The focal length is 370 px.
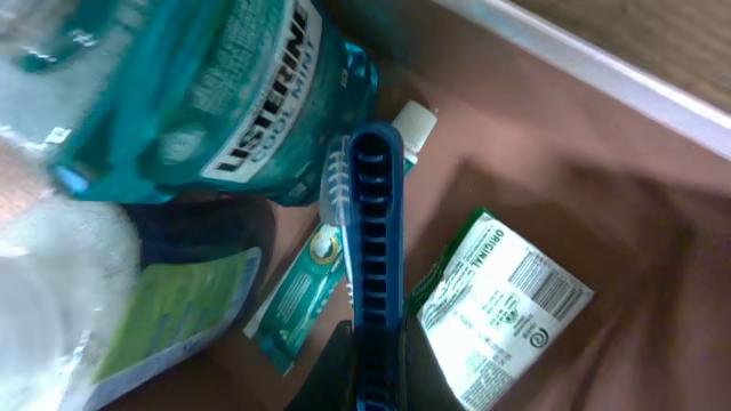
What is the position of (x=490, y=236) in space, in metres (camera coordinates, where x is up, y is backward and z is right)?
(-0.013, -0.145, 0.050)

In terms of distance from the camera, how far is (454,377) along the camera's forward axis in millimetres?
144

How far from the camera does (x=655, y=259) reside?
159 millimetres

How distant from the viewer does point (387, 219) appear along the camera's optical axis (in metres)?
0.074

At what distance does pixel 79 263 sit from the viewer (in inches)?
4.07

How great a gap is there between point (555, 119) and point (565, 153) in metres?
0.036

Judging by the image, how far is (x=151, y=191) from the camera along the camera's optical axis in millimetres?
87

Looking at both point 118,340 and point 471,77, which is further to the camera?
point 471,77

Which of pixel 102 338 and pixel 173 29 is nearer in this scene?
pixel 173 29

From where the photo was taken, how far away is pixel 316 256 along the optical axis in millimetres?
178

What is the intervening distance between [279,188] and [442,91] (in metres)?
0.090

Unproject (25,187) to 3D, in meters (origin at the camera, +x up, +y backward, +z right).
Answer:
(0.011, -0.242, -0.222)

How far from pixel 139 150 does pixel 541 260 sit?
13.5 cm

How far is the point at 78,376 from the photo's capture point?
105 millimetres

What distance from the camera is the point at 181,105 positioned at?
75 millimetres

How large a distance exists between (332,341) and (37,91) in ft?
0.235

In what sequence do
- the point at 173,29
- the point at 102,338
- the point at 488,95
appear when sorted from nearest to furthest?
the point at 173,29, the point at 102,338, the point at 488,95

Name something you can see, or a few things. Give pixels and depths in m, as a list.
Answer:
- small toothpaste tube (308,290): 0.182 m
- blue toothbrush (371,228): 0.077 m
- green-and-white packet (501,303): 0.141 m
- teal Listerine bottle (217,103): 0.084 m
